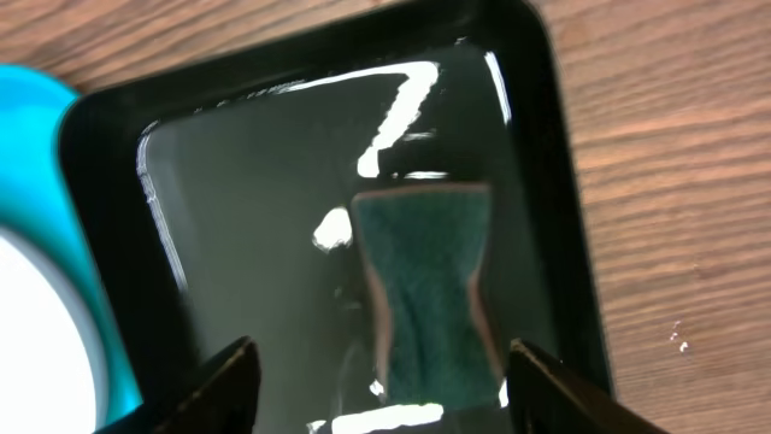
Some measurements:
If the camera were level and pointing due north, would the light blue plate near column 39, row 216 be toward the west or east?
west
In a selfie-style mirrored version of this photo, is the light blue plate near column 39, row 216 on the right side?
yes
